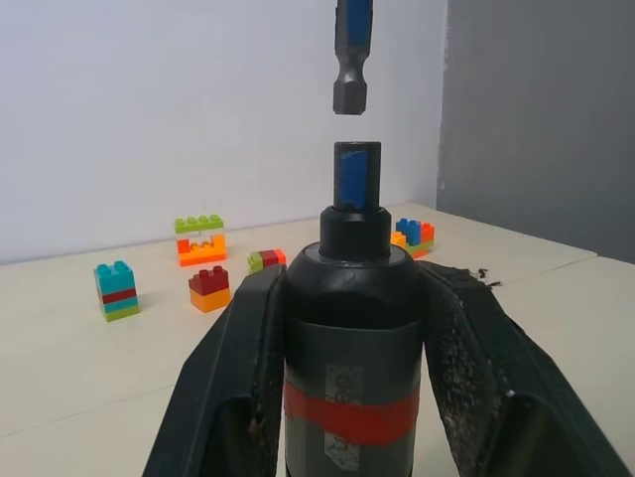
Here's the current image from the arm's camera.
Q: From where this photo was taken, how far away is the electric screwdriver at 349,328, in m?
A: around 0.081 metres
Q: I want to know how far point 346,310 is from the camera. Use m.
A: around 0.082 metres
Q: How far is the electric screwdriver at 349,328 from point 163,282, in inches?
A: around 16.4 inches
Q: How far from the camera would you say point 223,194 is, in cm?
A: around 64.3 centimetres
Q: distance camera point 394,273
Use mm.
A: around 84 millimetres
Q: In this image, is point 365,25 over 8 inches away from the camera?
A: no
